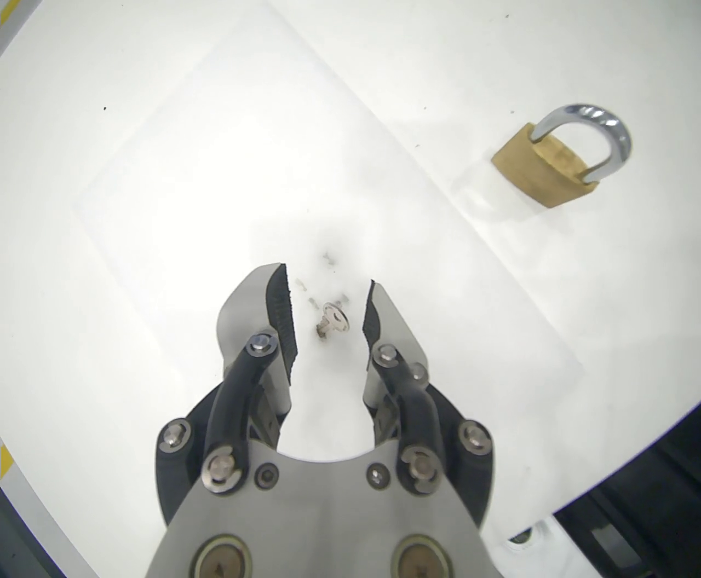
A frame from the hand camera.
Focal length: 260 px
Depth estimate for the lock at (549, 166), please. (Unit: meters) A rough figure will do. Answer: 0.12 m.
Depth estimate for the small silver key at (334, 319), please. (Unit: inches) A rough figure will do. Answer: 6 in.
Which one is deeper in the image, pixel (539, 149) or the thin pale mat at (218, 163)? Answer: The thin pale mat at (218, 163).
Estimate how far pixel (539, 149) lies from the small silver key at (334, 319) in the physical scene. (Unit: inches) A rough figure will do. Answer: 5 in.
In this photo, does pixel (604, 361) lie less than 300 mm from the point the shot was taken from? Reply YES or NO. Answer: YES.
